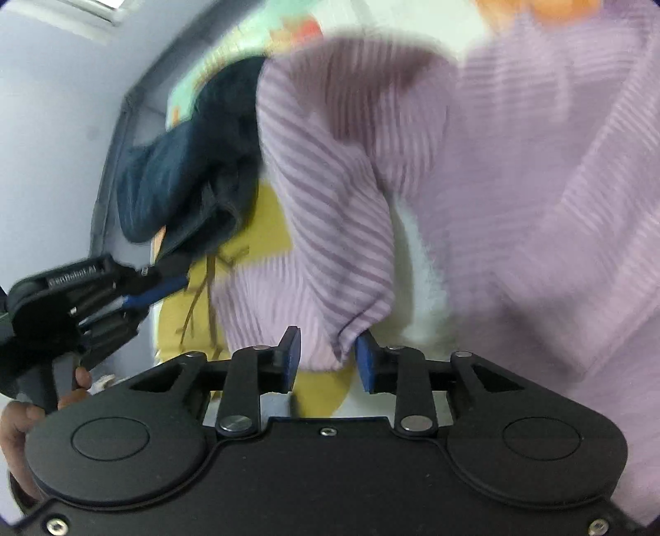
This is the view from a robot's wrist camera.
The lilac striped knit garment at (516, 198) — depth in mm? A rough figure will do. 162
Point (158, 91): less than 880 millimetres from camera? nope
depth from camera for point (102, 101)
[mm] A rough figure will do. 1126
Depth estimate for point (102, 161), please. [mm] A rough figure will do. 1147
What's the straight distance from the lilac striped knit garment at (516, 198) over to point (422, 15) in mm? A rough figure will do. 232
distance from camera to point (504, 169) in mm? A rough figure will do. 165
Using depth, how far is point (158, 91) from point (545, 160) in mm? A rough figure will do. 1811
